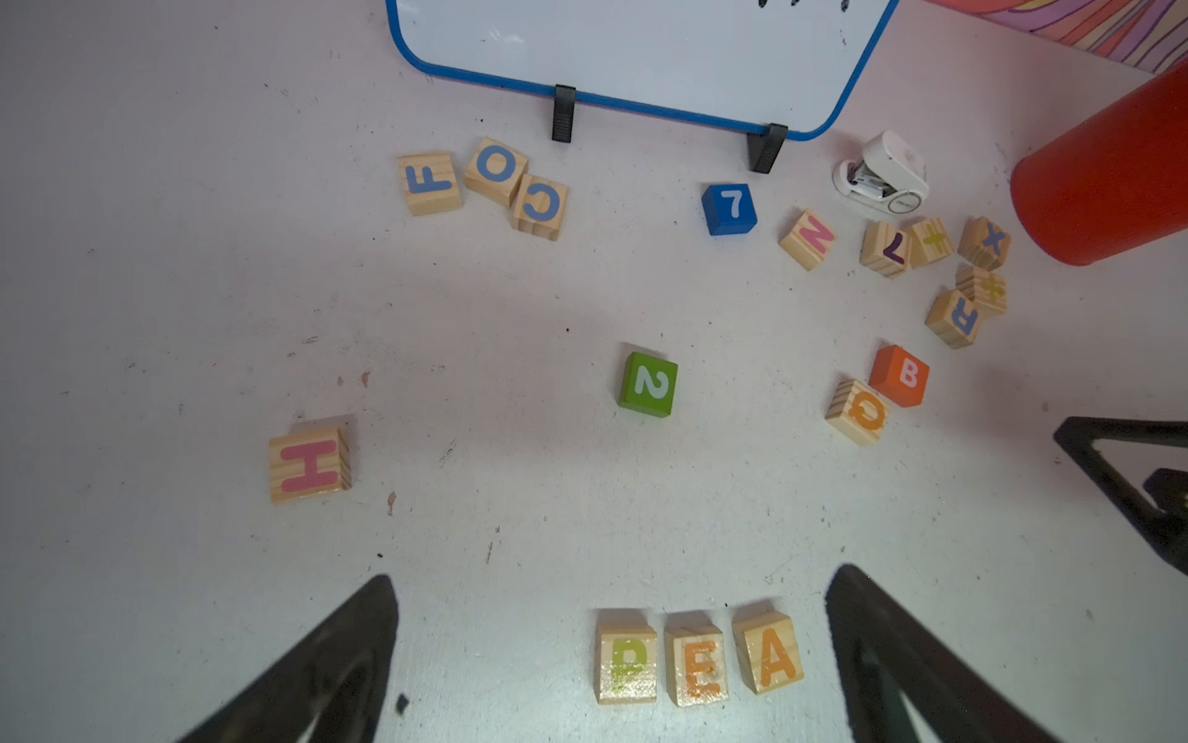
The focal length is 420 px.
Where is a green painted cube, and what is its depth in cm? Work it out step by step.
Location: (649, 378)
Edge pixels: (643, 412), (654, 357)
Apparent size = √((654 - 643)² + (412 - 357)²) = 56 px
True size ≈ 3.2 cm
Depth = focal length · true size / apparent size = 420 · 3.2 / 56 = 24.0 cm
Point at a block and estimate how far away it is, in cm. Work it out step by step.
Location: (307, 457)
Edge pixels: (301, 432), (313, 494)
Apparent size = √((313 - 301)² + (494 - 432)²) = 63 px
True size ≈ 2.8 cm
Depth = focal length · true size / apparent size = 420 · 2.8 / 63 = 18.7 cm
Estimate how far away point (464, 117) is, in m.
0.276
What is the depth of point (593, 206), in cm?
28.0
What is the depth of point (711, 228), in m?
0.293
